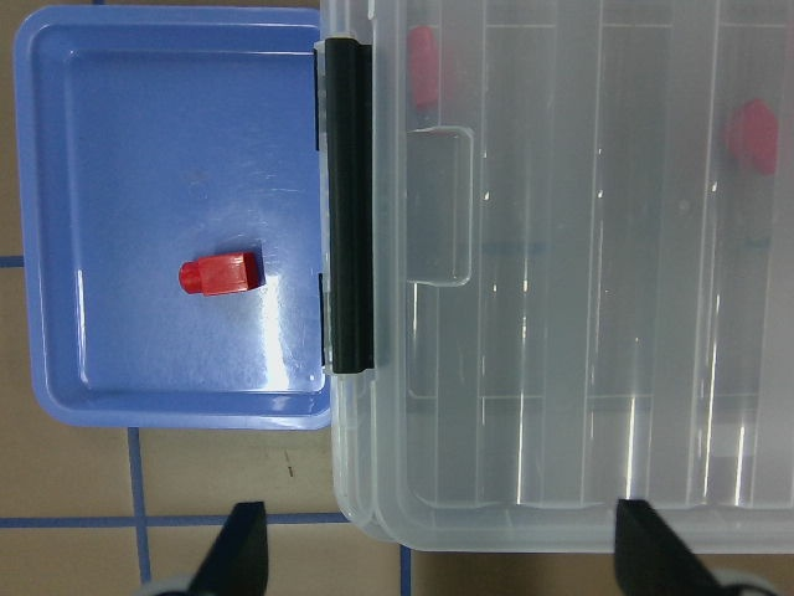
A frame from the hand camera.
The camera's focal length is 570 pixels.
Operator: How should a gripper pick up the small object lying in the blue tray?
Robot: Pinch it gently across its narrow sides
Operator: If the hand keeps moving straight where it points, how far until the fingertips are level with the small red block at 222,273?
Robot: 12.0 inches
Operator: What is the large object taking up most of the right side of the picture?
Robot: A clear plastic storage box
Operator: What left-right shift would put the TCP in line with the small red block at 222,273?
Robot: 6.1 inches left
Operator: For the gripper to line up with the small red block at 222,273, what vertical move in the gripper's own frame is needed?
Robot: 1.8 inches up
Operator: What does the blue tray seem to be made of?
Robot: It seems to be made of smooth, shiny plastic.
